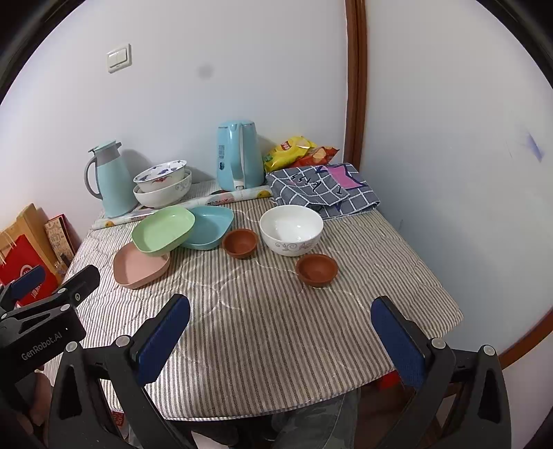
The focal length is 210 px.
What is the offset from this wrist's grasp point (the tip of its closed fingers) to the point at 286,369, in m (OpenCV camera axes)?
(0.007, 0.149, 0.123)

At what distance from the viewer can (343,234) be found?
468mm

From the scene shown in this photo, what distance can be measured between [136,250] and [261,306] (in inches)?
13.08

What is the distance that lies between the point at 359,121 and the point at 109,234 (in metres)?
0.922

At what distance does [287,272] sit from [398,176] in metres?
0.475

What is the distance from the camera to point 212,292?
0.353 meters

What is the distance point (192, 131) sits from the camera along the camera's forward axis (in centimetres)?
60.1

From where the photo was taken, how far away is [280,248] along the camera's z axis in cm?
37.9

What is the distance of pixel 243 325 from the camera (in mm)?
304

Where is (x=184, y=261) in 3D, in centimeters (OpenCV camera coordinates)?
(-20.0, 5.4, 40.8)

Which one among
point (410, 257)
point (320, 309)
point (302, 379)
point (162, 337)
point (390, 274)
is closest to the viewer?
point (162, 337)

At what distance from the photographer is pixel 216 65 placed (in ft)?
1.600

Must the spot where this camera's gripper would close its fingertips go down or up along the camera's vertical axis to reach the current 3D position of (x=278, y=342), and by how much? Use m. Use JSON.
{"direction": "down", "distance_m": 0.120}

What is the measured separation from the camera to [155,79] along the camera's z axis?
451mm

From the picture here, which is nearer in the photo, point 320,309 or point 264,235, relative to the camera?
point 320,309

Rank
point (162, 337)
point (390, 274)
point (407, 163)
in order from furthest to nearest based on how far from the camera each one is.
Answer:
point (407, 163)
point (390, 274)
point (162, 337)

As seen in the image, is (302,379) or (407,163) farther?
(407,163)

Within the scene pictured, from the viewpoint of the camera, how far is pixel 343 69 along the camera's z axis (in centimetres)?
57.6

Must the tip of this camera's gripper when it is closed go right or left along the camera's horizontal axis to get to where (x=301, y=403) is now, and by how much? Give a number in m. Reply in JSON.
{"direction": "right", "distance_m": 0.026}

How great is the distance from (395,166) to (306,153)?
28.9cm

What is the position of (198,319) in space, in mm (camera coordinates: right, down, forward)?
(-134, 137, 308)

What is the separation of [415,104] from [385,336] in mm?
607

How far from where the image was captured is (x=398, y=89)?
44.5 centimetres

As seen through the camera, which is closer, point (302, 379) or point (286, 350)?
point (302, 379)

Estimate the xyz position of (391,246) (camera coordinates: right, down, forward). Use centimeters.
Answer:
(25.2, 2.4, 43.8)

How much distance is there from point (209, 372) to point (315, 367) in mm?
149

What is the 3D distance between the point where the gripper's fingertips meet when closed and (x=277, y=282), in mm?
244
